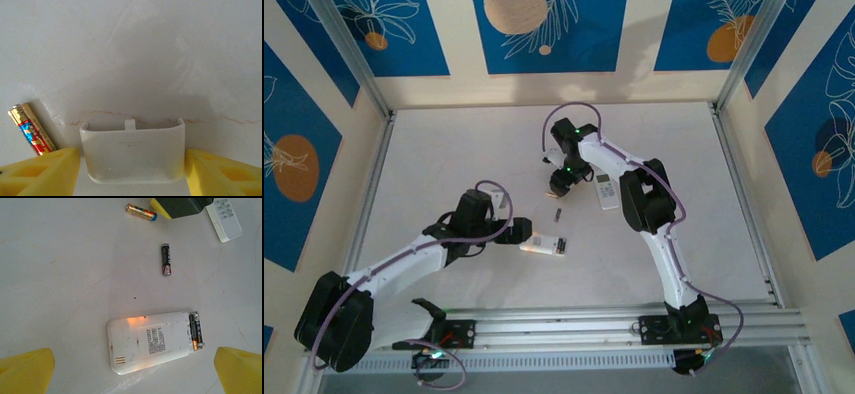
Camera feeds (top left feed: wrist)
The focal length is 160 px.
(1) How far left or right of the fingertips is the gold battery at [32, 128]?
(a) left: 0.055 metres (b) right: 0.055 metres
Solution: a
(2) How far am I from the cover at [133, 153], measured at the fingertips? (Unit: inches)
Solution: 0.8 inches.
